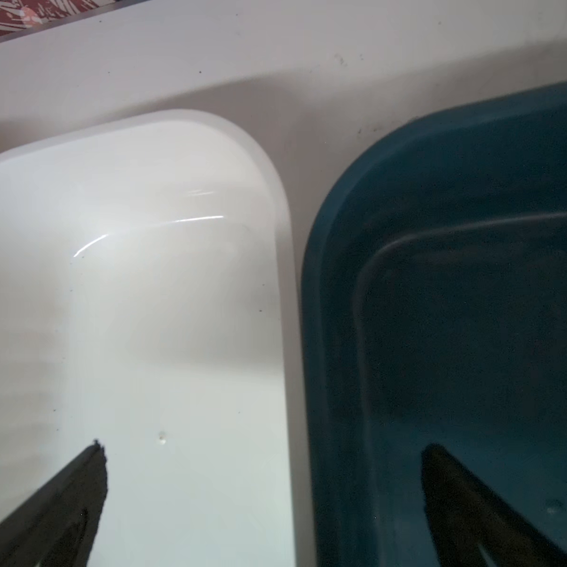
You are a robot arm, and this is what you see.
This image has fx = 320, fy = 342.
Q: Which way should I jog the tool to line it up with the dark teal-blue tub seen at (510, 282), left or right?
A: Should be right.
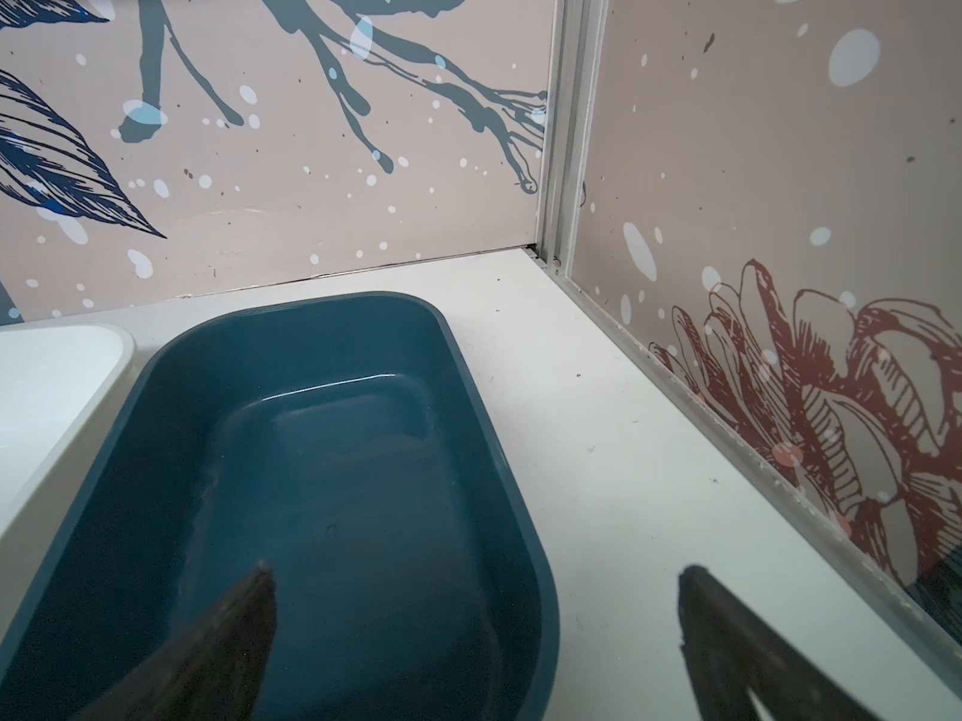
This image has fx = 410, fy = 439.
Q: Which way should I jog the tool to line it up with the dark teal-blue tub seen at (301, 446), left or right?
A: Should be left.
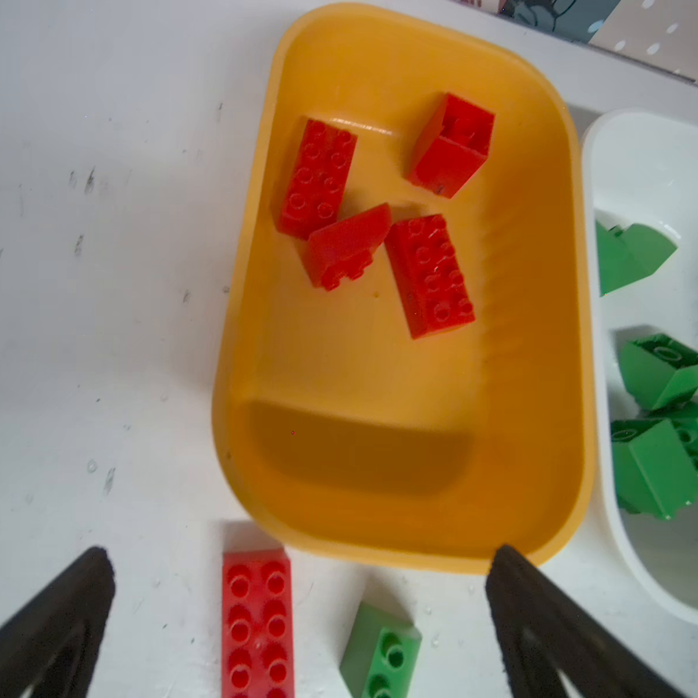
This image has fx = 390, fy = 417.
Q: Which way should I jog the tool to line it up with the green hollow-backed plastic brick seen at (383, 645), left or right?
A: Should be right.
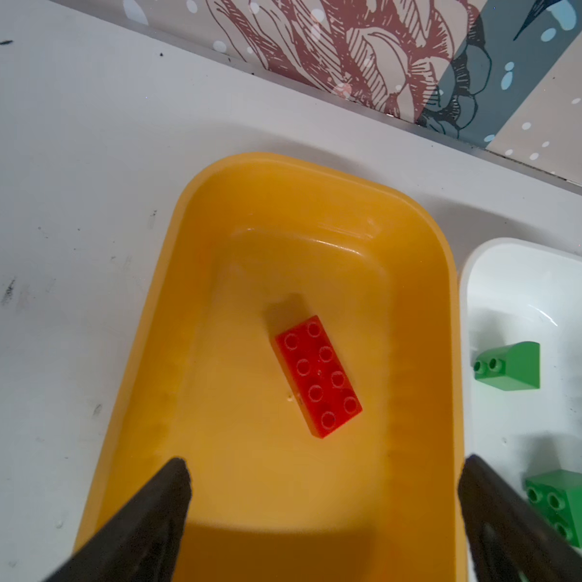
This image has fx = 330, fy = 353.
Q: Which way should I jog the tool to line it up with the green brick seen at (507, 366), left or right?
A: Should be right.
